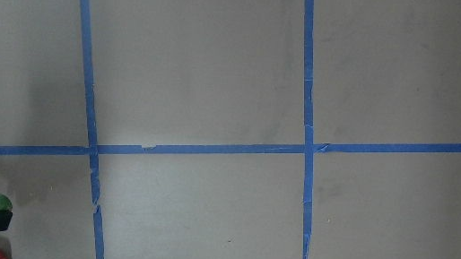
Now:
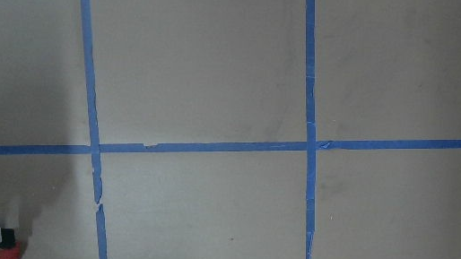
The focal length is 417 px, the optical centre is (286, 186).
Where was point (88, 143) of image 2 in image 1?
[86, 145]
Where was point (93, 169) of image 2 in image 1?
[91, 171]
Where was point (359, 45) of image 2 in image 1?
[357, 49]
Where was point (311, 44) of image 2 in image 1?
[310, 47]
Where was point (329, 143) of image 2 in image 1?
[327, 146]
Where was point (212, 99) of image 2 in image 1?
[210, 102]
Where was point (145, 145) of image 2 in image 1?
[143, 147]
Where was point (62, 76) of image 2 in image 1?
[61, 77]
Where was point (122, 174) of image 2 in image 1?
[120, 175]
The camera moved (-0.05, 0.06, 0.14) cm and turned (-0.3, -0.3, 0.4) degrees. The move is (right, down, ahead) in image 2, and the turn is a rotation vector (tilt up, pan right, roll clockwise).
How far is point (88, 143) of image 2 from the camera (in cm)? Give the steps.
Same point in image 1: (86, 145)
Lens distortion: small
With the camera's turn undone = (86, 145) rotated by (0.3, 0.3, -0.4) degrees = (88, 144)
Shift in y = 144 - 143 = 1 px, too small to triangulate
Depth by eye ≈ 46.6 cm
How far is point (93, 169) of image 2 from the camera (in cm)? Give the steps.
Same point in image 1: (91, 171)
Lens distortion: small
With the camera's turn undone = (91, 171) rotated by (0.3, 0.3, -0.4) degrees = (94, 170)
Shift in x = 94 - 93 = 1 px, too small to triangulate
Depth by eye ≈ 47.1 cm
